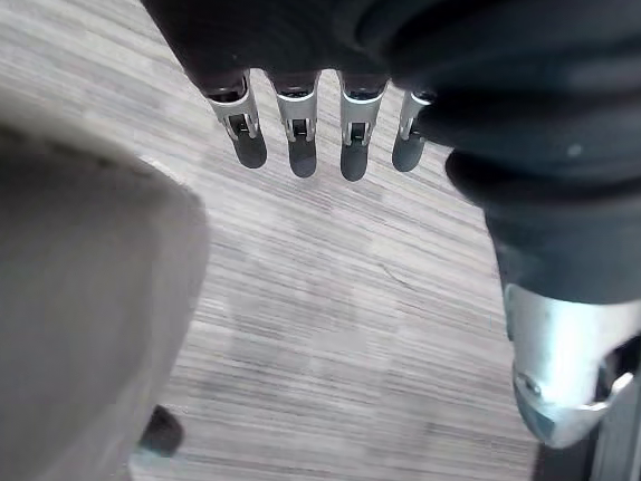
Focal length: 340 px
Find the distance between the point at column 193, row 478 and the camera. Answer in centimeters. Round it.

I'd estimate 54 cm.

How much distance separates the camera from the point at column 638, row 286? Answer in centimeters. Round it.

It's 6 cm away.

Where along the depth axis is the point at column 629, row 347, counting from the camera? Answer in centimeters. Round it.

The depth is 8 cm.

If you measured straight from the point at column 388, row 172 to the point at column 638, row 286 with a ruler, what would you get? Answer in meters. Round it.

Close to 0.65 m.

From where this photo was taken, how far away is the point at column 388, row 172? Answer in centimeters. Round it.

69 cm.

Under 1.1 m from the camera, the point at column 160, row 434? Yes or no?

yes

